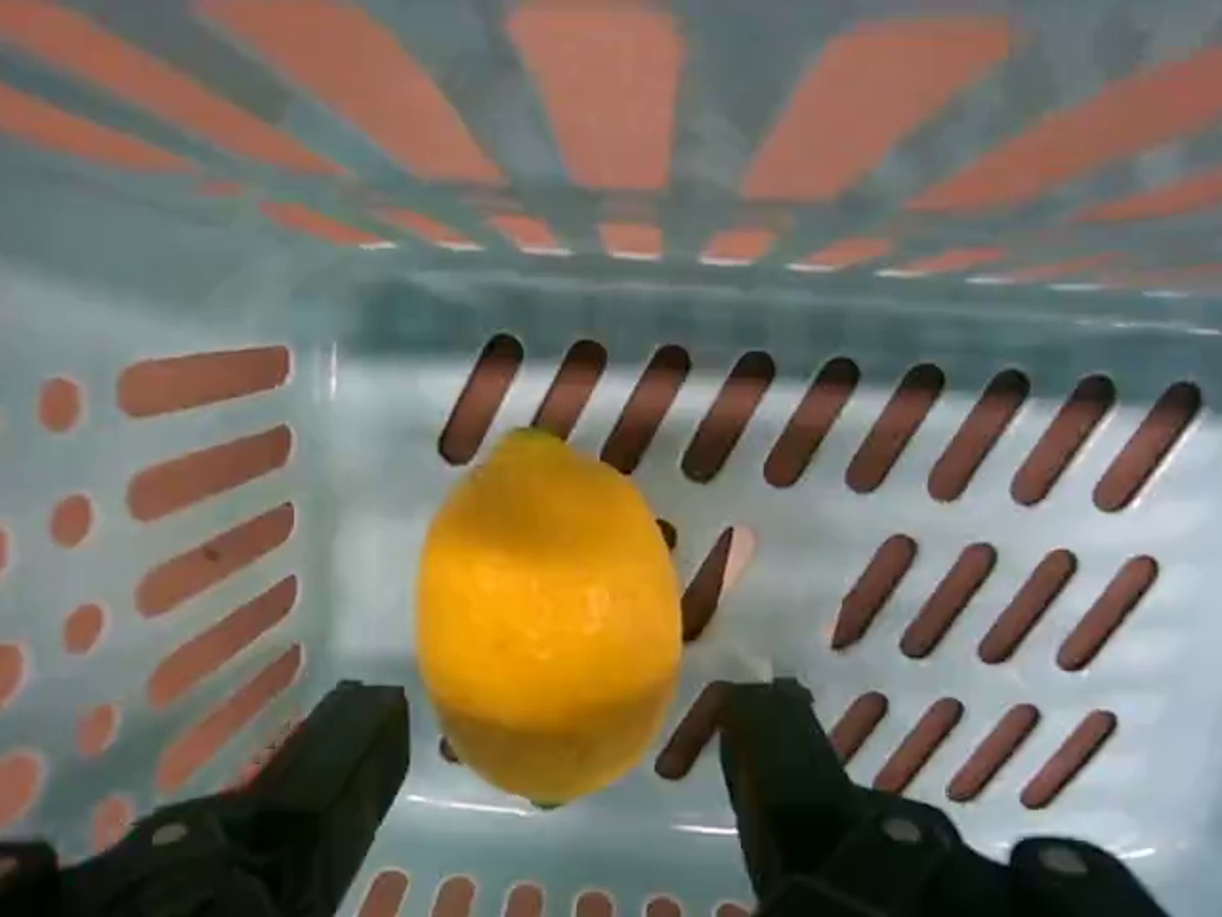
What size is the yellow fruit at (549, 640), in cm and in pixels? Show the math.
Real size ≈ 8.1 cm
Edges: (549, 436), (549, 803)
Size in the image = 803 - 436 = 367 px
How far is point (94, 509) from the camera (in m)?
0.122
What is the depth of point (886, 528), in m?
0.199
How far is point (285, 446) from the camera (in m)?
0.178
